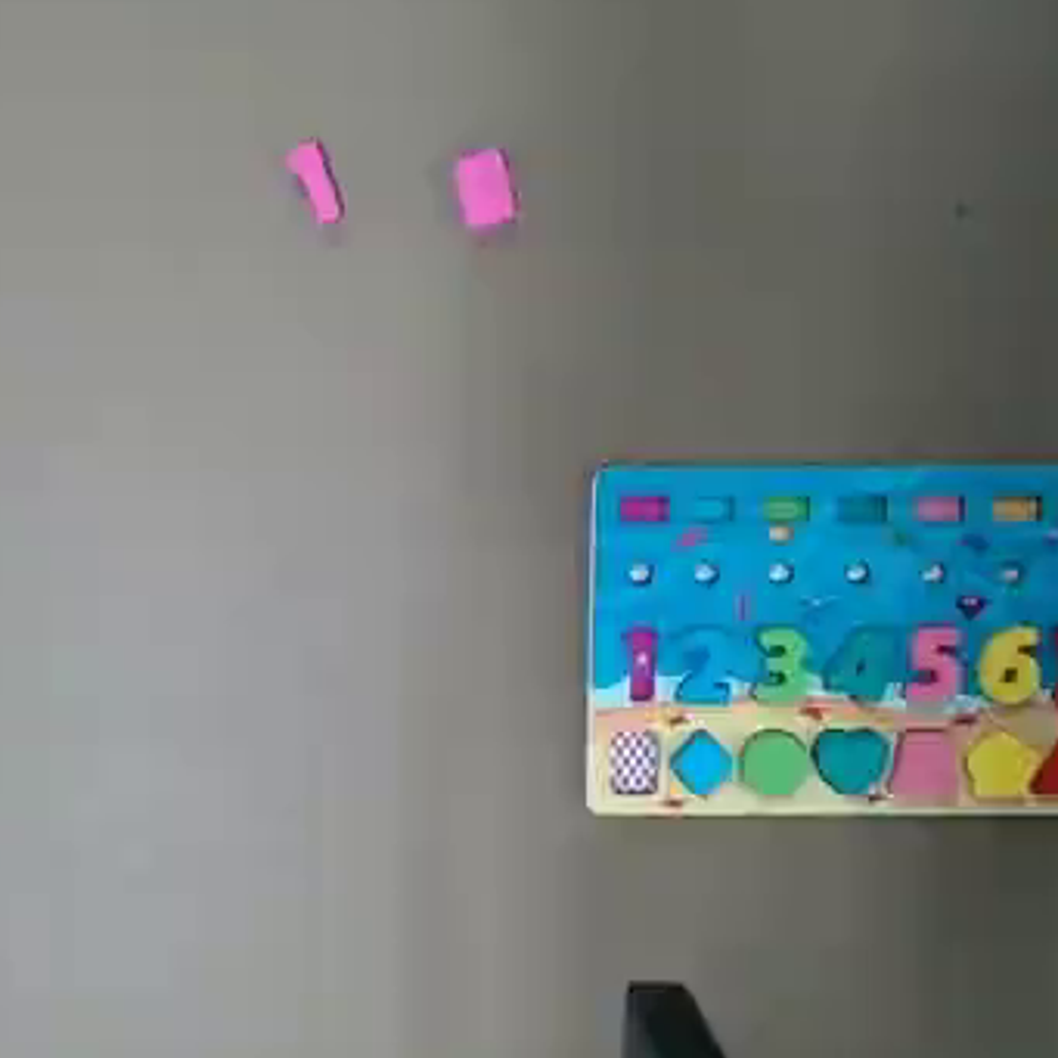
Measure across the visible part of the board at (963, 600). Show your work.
Physical size ≈ 17.6 cm
Edge pixels: (963, 466), (963, 811)
Apparent size = 811 - 466 = 345 px
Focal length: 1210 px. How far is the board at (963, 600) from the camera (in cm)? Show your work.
Depth = focal length × physical size / apparent size = 1210 × 17.6 / 345 = 61.7 cm
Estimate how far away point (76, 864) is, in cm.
63.1
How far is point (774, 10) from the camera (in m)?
0.565
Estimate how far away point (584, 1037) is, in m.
0.638
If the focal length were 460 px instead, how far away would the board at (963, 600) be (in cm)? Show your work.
Depth = focal length × physical size / apparent size = 460 × 17.6 / 345 = 23.5 cm
